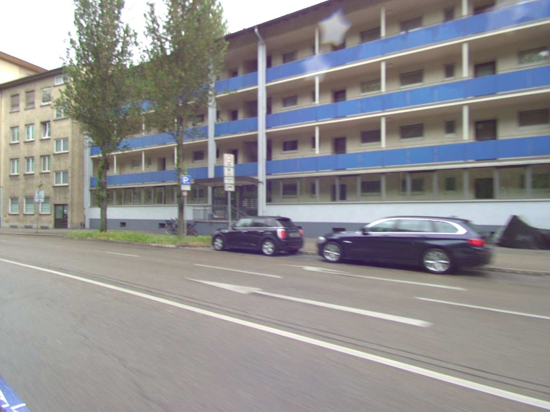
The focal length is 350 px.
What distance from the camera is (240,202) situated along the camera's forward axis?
2067 centimetres

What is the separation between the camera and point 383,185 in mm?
16608

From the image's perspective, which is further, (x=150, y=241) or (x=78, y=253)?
(x=150, y=241)

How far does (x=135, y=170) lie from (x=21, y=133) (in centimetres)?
1224

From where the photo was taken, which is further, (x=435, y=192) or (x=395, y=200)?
(x=395, y=200)

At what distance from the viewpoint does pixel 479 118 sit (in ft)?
52.0

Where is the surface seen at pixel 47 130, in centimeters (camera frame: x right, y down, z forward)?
(-1963, -633, 2929)

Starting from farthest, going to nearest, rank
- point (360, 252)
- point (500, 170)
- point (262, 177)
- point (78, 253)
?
point (262, 177) → point (500, 170) → point (78, 253) → point (360, 252)

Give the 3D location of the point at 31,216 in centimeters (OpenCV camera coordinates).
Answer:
(-2125, 86, 2964)

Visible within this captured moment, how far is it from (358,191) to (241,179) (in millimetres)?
6133

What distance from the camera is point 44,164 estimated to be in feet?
97.0

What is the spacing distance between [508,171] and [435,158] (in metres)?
3.07

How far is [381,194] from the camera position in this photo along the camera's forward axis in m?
18.1

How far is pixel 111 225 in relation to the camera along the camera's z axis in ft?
89.3

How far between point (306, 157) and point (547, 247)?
11.6 metres

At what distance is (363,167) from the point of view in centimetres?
1713

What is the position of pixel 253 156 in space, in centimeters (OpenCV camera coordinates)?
(-148, -326, 2359)

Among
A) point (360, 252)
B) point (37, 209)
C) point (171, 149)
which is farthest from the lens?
point (37, 209)

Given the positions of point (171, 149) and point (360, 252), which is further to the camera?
point (171, 149)

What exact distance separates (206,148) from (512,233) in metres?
18.1

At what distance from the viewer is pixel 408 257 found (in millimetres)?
9275

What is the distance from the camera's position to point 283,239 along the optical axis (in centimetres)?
1221

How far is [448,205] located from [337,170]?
6.31 metres
